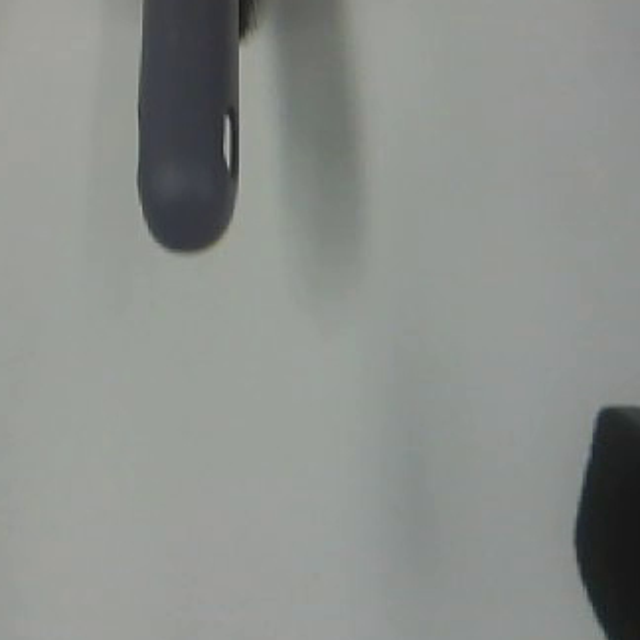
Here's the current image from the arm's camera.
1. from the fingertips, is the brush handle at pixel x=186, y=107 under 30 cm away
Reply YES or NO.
YES
